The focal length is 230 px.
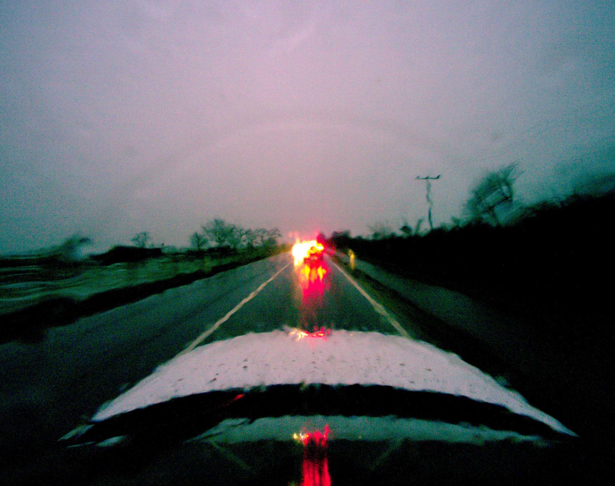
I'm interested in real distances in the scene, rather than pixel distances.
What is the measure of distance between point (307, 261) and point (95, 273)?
2282 cm

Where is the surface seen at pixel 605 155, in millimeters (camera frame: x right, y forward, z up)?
(6536, 4989, 1901)

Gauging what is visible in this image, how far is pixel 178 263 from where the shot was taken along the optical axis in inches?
642

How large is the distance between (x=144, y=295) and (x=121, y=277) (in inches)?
608

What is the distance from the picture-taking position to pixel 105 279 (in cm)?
1917

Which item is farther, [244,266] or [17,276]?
[17,276]

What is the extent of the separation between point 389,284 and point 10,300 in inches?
739

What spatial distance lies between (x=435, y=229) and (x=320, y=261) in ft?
107

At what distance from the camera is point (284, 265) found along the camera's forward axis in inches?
602

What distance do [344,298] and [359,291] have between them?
3.88ft

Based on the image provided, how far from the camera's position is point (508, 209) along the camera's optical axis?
7749 millimetres

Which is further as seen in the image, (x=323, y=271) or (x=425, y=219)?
(x=323, y=271)

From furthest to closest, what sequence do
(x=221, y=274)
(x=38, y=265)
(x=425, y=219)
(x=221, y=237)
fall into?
(x=221, y=237)
(x=38, y=265)
(x=425, y=219)
(x=221, y=274)

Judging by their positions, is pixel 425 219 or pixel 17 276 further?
pixel 17 276

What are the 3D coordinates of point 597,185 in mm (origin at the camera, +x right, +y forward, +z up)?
(6803, 5345, 1321)

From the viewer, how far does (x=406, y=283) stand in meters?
9.12

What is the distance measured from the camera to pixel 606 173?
5.14m

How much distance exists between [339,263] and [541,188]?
11714 millimetres

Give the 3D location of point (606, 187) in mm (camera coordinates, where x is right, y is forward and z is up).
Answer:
(6821, 5187, 1251)

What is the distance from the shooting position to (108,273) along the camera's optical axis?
24623 mm

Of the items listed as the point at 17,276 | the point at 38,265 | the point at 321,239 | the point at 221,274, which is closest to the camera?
the point at 221,274

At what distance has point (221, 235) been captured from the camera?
61644 millimetres

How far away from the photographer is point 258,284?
7.94 meters
